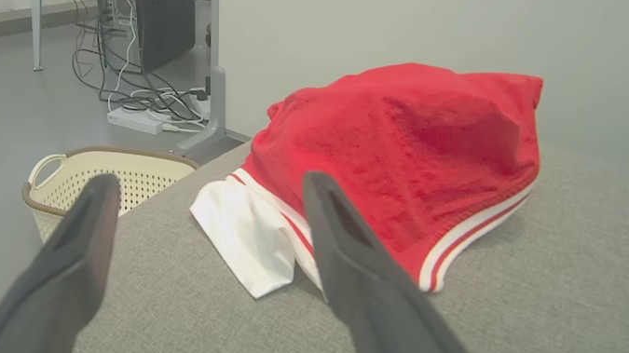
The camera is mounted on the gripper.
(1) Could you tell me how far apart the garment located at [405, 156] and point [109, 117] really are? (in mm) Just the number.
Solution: 1136
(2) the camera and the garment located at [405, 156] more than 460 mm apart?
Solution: no
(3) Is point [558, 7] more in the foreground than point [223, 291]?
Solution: no
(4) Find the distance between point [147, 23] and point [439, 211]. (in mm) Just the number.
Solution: 1369
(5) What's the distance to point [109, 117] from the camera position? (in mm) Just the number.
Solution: 1234
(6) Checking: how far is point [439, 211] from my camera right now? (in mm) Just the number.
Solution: 316
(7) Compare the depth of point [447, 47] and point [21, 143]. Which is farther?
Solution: point [21, 143]
